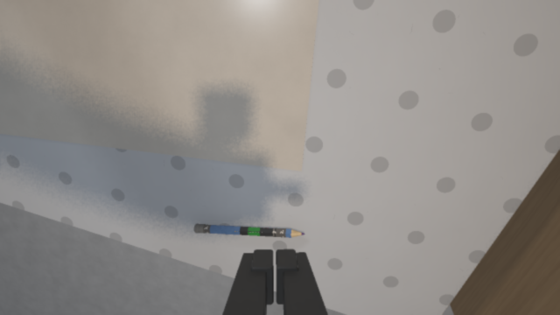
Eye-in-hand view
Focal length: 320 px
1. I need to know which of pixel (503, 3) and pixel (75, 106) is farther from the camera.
pixel (75, 106)
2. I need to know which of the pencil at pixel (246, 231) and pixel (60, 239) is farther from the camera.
pixel (60, 239)
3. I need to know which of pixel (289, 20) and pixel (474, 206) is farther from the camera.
pixel (474, 206)
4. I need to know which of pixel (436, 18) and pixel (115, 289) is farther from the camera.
pixel (115, 289)
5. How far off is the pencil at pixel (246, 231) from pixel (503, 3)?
approximately 26.4 cm
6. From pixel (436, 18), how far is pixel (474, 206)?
approximately 15.4 cm
